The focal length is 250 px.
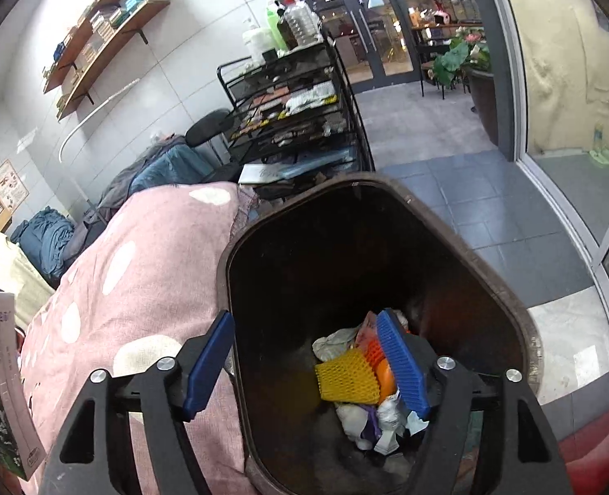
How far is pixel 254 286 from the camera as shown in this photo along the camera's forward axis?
0.294 meters

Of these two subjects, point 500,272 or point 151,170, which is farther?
point 151,170

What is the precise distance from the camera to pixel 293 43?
577 mm

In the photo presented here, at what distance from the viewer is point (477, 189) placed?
3.443 ft

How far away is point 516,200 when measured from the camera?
88.3cm

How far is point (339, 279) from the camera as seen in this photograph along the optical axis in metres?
0.373

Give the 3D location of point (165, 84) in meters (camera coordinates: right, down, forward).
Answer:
(-0.778, -0.916, 1.043)

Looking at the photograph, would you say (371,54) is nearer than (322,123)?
No

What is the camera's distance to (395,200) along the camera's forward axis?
0.240 m

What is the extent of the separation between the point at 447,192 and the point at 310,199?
1.124 meters

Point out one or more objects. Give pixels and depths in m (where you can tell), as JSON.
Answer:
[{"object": "potted plant", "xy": [466, 62], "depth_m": 1.131}, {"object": "dark brown trash bin", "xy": [523, 313]}, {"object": "black wire-mesh cart", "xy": [293, 107]}, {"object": "yellow foam fruit net", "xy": [344, 377]}]

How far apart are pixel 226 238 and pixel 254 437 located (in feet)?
0.777

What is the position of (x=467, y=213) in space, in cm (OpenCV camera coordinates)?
(74.3, -15.7, 97.7)

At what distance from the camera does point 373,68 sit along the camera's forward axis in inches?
124.89

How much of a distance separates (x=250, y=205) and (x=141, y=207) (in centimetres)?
19.5

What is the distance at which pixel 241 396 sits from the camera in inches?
5.79

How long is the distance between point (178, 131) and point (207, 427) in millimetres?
1562

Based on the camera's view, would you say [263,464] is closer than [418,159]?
Yes
